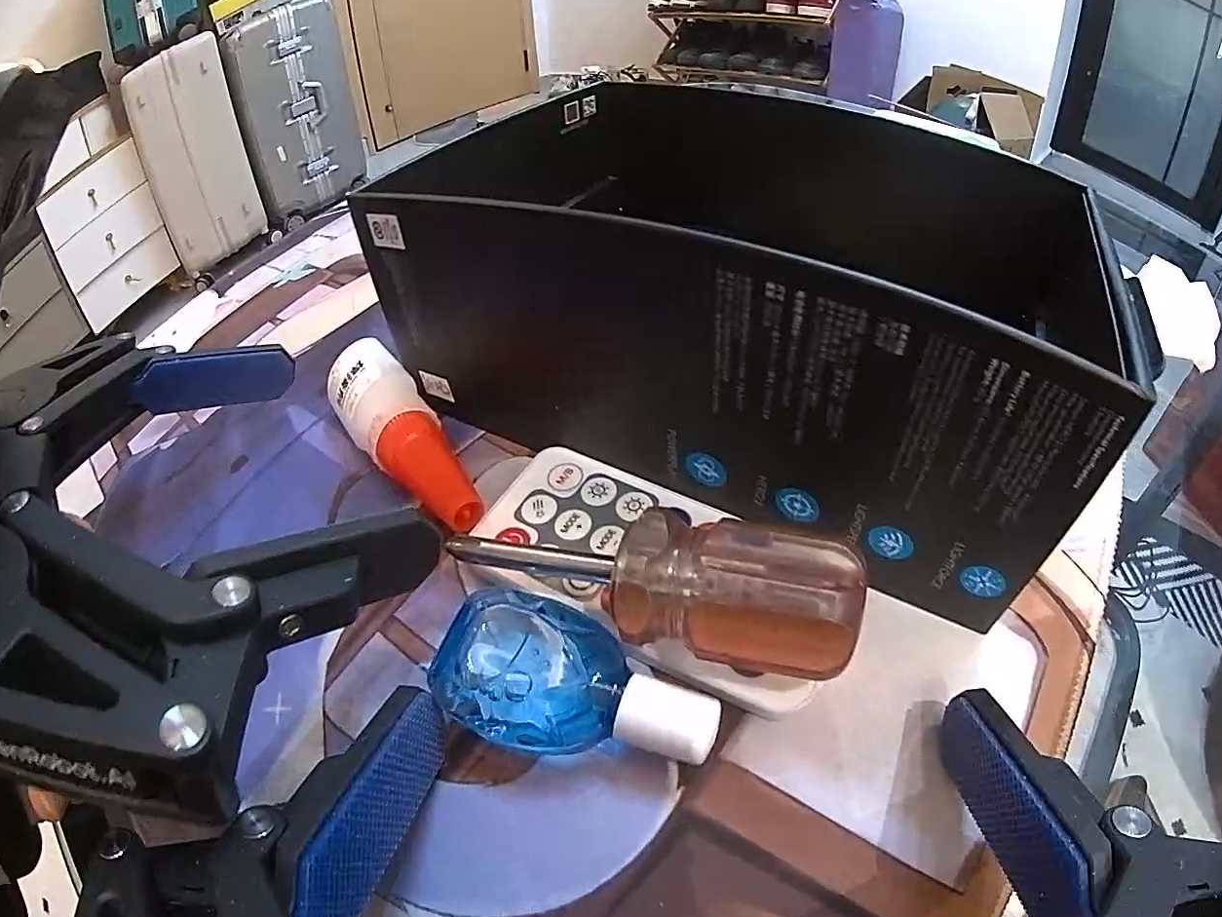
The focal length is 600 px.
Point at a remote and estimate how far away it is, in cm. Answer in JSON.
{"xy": [578, 503], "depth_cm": 14.0}
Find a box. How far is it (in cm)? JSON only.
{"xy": [811, 314], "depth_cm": 8.9}
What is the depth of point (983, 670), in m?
0.122
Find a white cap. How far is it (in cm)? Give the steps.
Position in the image: (665, 718)
Edge pixels: (618, 703), (715, 735)
Span in pixels = √((715 - 618)² + (735 - 703)²) = 102 px
Real span ≈ 1.8 cm
Depth = focal length · real span / span in pixels = 600 · 1.8 / 102 = 10.6 cm
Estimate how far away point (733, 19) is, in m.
1.371
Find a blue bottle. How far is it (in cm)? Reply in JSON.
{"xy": [534, 674], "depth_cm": 10.4}
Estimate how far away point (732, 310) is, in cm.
9.6
